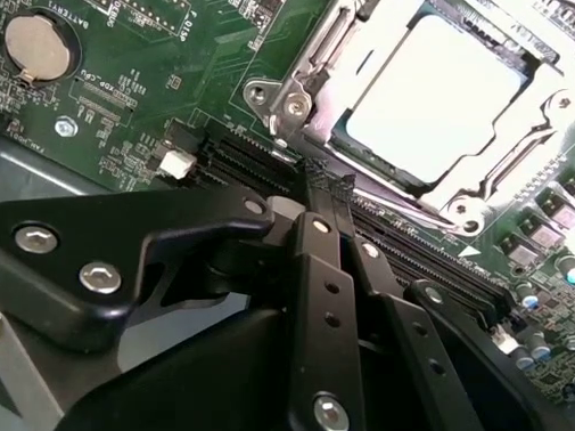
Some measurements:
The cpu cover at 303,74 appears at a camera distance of 141 millimeters.
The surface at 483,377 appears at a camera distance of 96 millimeters.
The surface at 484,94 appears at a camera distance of 139 millimeters.
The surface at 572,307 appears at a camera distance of 192 millimeters.
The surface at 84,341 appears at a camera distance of 69 millimeters.
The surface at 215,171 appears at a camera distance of 158 millimeters.
